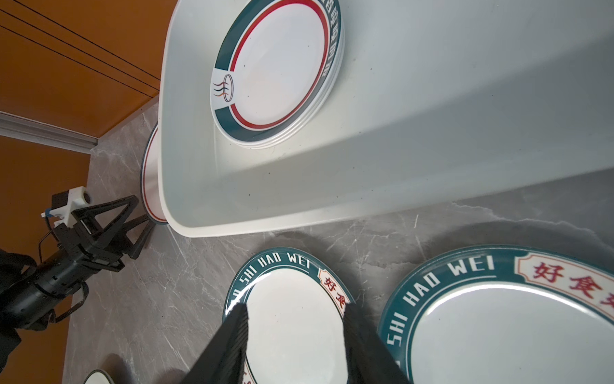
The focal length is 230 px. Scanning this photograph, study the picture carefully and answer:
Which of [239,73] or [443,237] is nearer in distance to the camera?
[443,237]

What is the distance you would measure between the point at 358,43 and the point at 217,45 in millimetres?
226

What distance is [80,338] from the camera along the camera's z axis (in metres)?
0.52

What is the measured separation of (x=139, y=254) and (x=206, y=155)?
0.23 meters

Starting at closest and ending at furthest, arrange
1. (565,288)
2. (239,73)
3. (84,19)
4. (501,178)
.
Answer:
1. (501,178)
2. (565,288)
3. (239,73)
4. (84,19)

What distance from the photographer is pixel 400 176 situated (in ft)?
0.71

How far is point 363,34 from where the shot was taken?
9.88 inches

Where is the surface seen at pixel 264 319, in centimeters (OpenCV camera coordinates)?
(-5.0, 13.7, 26.8)

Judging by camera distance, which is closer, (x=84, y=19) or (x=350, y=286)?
(x=350, y=286)

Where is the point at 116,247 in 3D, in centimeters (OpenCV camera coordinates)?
(-31.1, 8.5, 36.1)

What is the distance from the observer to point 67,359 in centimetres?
53.7

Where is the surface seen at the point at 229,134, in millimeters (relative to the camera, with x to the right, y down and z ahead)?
(-98, -67, 282)

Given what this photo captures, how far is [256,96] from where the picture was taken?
29.0 cm

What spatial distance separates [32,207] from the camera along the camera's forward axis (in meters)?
0.55

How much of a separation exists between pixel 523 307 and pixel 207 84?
41.2 centimetres

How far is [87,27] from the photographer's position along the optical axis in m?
0.35

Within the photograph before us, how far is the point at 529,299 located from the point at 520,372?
0.149ft

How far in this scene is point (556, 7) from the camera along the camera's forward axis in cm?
17.6

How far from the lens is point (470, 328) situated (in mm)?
179

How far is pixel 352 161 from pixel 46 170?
83.7cm

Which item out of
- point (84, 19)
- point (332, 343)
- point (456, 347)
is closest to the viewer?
point (456, 347)

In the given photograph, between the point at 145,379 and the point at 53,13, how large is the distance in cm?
56.6

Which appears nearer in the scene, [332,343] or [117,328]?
[332,343]
